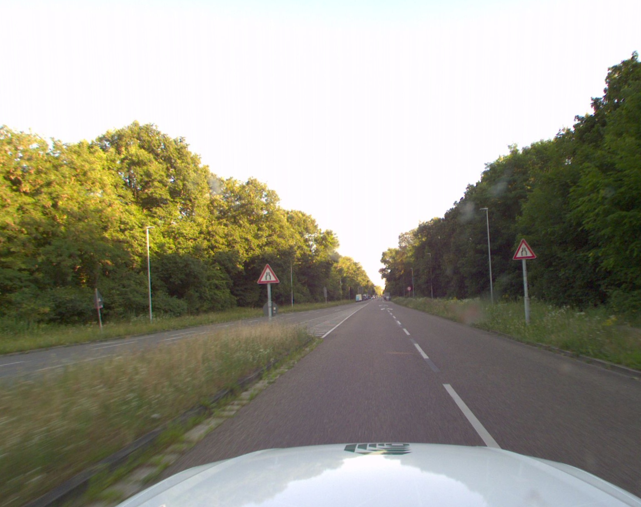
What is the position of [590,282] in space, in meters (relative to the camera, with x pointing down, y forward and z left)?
(1.33, 17.90, -13.25)

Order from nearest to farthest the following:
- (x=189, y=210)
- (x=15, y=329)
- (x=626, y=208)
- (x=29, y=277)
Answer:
(x=626, y=208)
(x=15, y=329)
(x=29, y=277)
(x=189, y=210)

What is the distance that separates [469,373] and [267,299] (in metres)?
57.4

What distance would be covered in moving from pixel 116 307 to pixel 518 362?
33869 millimetres

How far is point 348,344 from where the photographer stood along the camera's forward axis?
12.8m

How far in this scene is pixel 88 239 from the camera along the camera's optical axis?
1207 inches

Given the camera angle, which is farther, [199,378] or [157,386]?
[199,378]

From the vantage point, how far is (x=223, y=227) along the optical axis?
5215 cm

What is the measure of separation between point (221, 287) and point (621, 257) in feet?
136

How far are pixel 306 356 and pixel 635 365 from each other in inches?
287

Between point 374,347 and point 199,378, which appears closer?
point 199,378

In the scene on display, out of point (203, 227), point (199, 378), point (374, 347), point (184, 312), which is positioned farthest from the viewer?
point (203, 227)

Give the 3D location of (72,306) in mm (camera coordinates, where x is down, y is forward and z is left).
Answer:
(3711, 29462, 16651)

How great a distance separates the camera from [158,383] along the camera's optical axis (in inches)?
217

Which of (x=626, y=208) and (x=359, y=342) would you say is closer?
(x=359, y=342)

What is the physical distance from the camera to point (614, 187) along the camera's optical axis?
1448 centimetres

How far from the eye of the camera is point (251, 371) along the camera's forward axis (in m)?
7.67

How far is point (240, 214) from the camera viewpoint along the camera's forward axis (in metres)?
58.4

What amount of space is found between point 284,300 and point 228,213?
1747 centimetres

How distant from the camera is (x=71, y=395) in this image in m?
4.87

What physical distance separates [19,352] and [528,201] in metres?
25.6

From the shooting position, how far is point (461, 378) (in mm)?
6898

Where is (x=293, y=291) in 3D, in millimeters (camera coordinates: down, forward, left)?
(6806, 71182, 4395)
